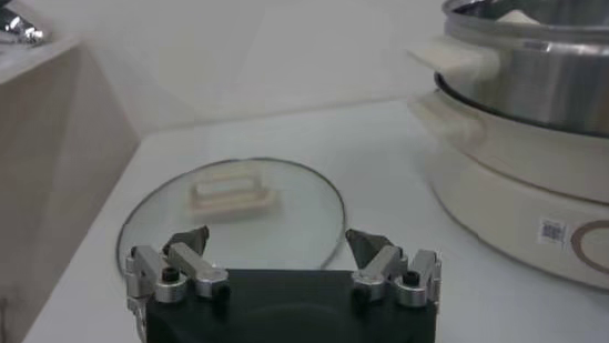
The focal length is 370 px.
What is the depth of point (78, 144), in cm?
76.9
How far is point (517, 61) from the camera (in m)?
0.273
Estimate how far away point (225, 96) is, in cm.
72.1
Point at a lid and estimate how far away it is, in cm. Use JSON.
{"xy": [269, 204], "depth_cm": 47.9}
